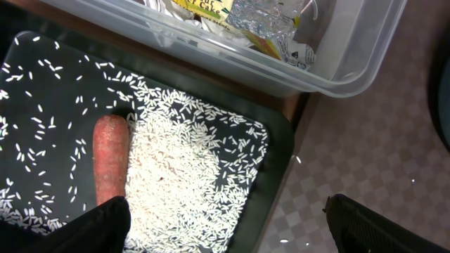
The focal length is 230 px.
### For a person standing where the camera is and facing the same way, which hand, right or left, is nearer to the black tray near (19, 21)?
Left

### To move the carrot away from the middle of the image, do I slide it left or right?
Left

